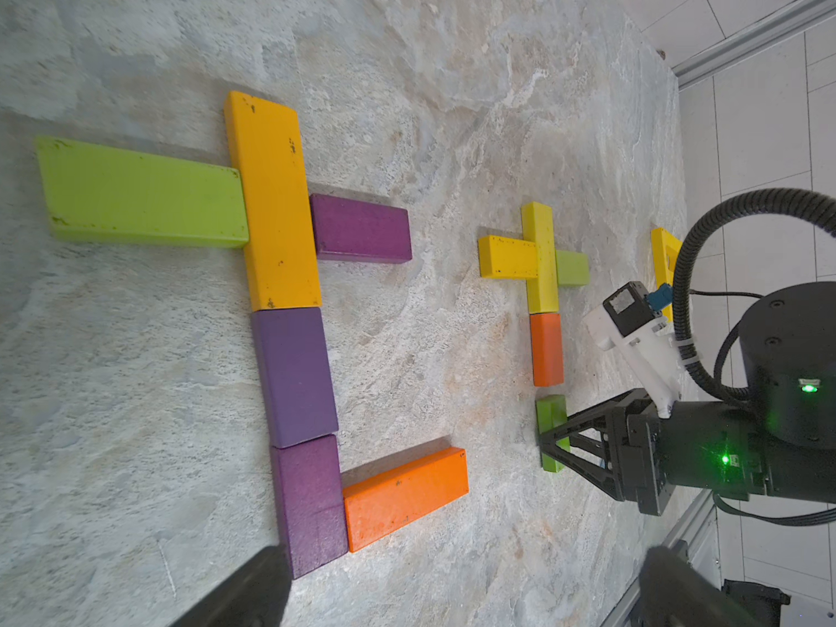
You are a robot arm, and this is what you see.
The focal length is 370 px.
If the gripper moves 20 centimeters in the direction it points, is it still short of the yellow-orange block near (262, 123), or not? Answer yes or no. no
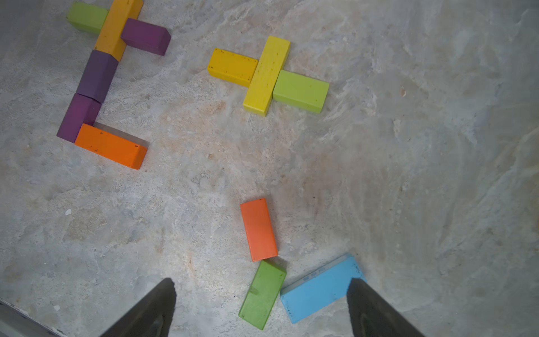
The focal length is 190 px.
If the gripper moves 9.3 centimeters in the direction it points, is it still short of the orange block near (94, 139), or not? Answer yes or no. yes
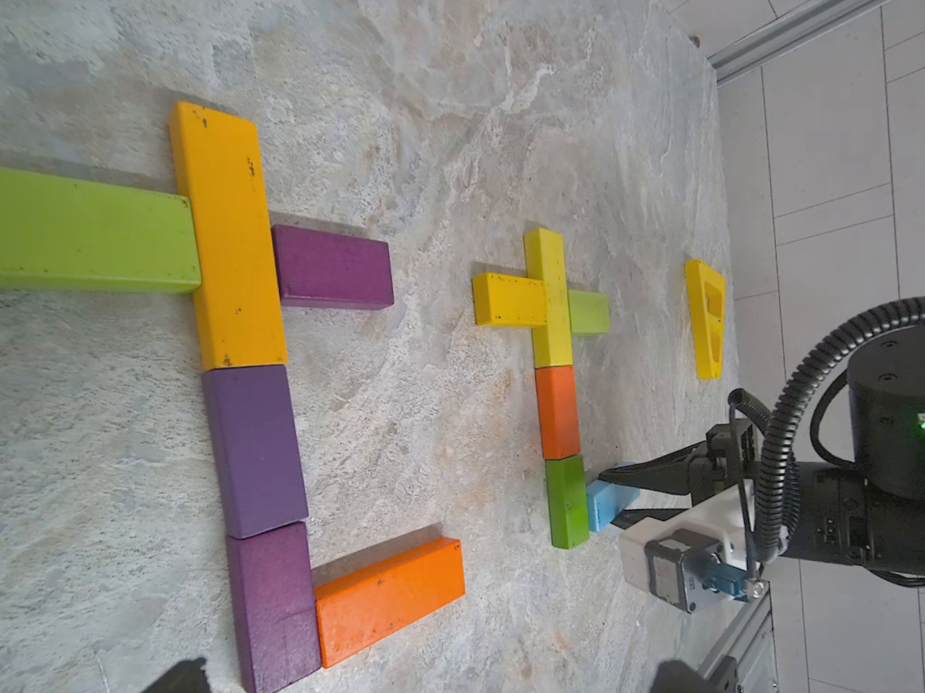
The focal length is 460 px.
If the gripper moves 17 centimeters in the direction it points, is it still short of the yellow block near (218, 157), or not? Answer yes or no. no
